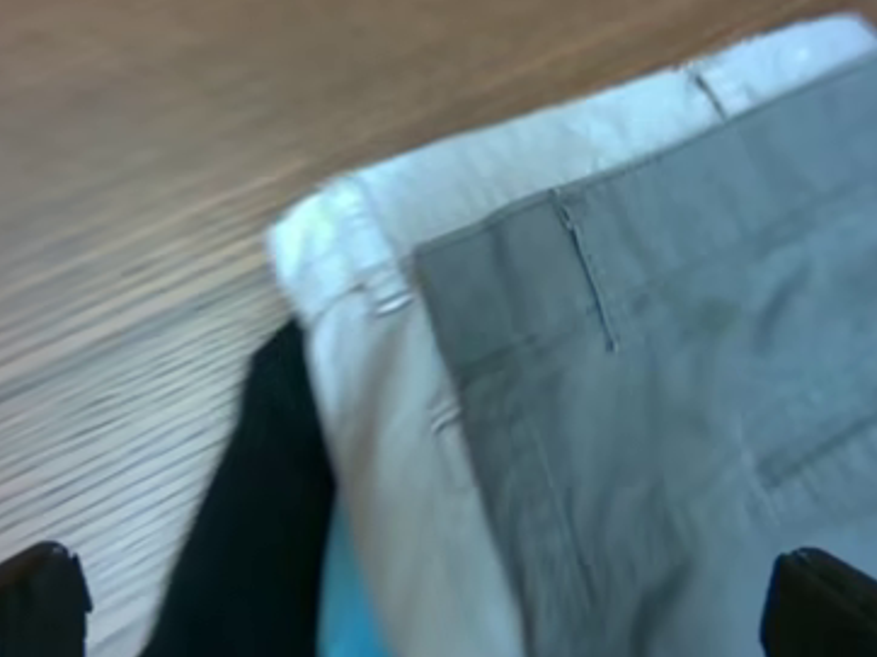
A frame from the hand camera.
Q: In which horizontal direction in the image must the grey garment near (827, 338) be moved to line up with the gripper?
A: Left
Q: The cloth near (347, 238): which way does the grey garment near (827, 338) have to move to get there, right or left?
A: Left
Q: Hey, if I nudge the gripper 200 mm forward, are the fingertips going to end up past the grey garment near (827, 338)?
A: Yes
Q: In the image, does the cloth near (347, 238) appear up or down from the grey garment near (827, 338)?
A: Up
